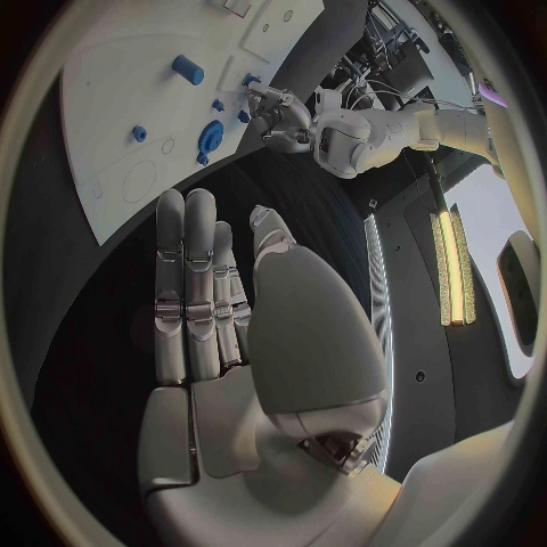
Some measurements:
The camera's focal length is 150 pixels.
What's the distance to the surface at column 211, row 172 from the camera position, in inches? Approx. 15.1 in
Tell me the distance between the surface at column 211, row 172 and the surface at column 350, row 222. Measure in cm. Approx. 219.1 cm
